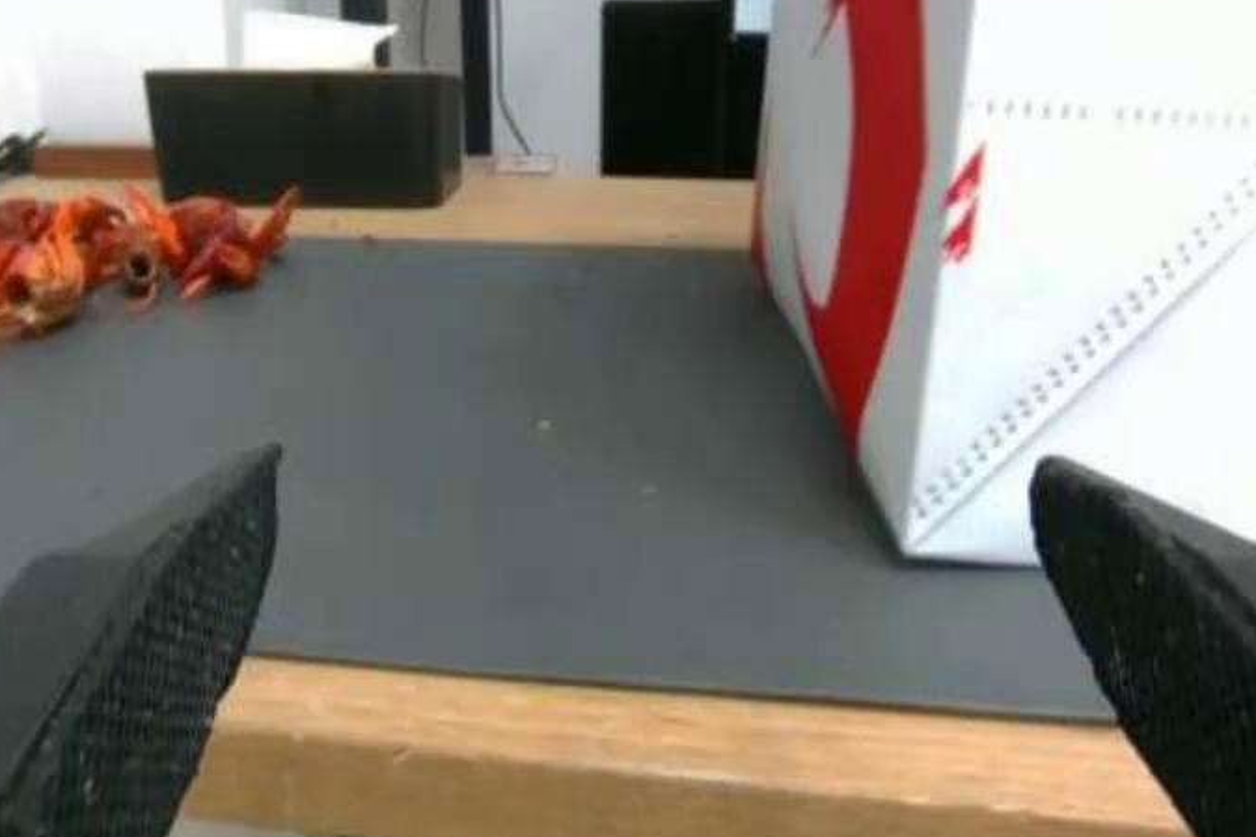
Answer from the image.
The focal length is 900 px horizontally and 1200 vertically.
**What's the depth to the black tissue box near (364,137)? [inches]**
27.4 in.

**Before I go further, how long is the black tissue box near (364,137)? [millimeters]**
241 mm.

